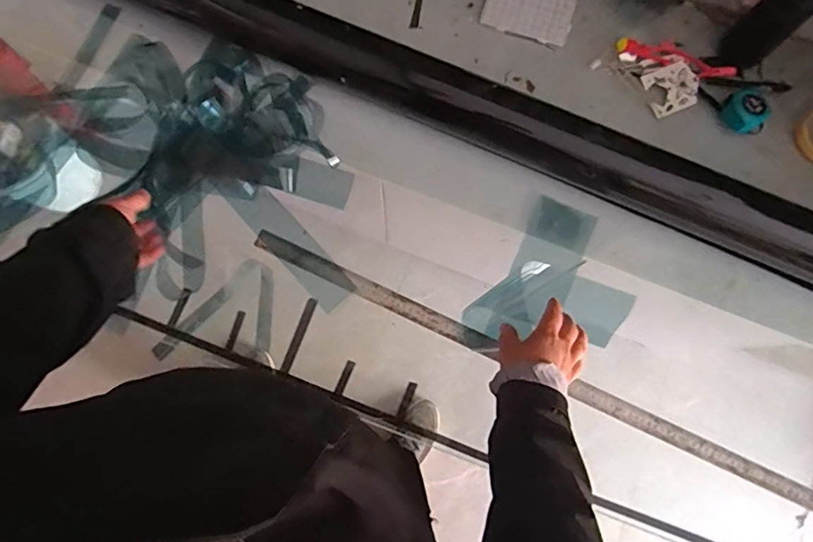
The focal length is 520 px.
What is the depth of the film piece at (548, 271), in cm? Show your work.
Edge pixels: (574, 208), (489, 336)
Actual size: about 23.2 cm
Size in the image = sqrt((574 - 489)^2 + (336 - 208)^2) = 154 px
Depth = focal length * actual size / size in the image = 520 * 23.2 / 154 = 78.3 cm
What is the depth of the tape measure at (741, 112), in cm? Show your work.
Edge pixels: (718, 111), (770, 111)
Actual size: about 8.5 cm
Size in the image = 770 - 718 = 52 px
Depth = focal length * actual size / size in the image = 520 * 8.5 / 52 = 85.0 cm
